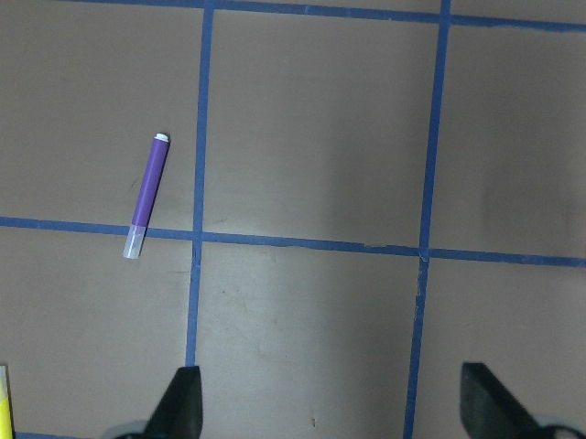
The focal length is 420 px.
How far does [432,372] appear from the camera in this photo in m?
0.454

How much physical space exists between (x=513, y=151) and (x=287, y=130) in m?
0.233

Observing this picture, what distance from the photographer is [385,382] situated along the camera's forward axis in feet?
1.496

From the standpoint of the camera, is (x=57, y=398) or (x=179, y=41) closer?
(x=179, y=41)

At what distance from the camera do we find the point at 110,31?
435 mm

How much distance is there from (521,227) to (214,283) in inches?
12.86

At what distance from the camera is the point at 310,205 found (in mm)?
444

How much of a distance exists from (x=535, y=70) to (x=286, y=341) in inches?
14.97

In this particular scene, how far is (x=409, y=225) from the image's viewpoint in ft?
1.456

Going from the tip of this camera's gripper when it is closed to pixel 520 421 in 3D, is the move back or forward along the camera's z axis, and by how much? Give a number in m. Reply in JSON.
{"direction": "back", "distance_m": 0.051}

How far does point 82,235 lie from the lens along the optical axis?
0.450 m

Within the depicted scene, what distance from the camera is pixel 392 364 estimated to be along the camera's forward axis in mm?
454

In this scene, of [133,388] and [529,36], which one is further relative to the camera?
[133,388]

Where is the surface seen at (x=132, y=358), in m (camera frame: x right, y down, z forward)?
(-0.176, 0.148, 0.458)

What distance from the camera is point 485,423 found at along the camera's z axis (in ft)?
0.412

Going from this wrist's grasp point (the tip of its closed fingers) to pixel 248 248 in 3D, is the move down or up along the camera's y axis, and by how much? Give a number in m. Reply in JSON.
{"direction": "up", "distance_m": 0.029}

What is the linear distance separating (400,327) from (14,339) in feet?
1.368

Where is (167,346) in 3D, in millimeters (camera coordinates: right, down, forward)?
(-138, 135, 457)

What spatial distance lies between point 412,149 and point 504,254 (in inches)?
5.76

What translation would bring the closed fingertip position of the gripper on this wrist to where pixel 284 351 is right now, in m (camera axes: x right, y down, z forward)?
(-0.024, 0.083, 0.295)

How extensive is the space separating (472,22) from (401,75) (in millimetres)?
88

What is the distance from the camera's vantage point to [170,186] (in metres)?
0.445

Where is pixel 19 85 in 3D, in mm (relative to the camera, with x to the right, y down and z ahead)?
(-287, -141, 440)

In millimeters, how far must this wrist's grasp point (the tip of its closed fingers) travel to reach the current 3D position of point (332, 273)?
290
